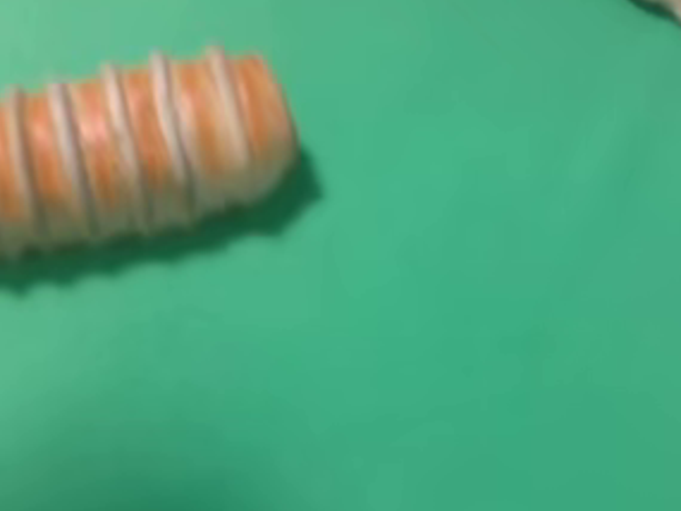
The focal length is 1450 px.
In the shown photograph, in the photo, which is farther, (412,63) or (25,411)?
(412,63)

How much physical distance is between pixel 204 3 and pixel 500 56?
121 millimetres

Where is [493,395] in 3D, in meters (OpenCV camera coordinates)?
(0.048, 0.044, 0.450)

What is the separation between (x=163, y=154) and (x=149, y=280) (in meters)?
0.045

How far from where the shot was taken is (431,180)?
515 millimetres

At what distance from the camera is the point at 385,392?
455 millimetres

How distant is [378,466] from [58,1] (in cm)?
25.9

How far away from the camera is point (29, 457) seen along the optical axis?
0.449 m

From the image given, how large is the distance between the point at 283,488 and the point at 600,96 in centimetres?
19.8

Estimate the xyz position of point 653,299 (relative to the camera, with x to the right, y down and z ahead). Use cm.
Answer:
(10.2, 1.4, 47.0)

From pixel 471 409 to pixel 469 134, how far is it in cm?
12.2

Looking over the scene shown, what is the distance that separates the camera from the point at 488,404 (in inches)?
17.65

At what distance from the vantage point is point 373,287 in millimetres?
484

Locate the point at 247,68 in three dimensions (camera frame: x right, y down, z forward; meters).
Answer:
(-0.031, -0.063, 0.500)

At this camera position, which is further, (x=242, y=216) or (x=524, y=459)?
(x=242, y=216)

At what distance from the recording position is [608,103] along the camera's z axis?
533mm

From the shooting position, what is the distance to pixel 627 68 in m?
0.544

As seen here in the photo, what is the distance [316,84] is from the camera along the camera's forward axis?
1.809 ft

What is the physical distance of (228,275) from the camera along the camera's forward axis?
1.616 feet

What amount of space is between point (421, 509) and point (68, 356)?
0.425 feet

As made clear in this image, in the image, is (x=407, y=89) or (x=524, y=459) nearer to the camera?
(x=524, y=459)
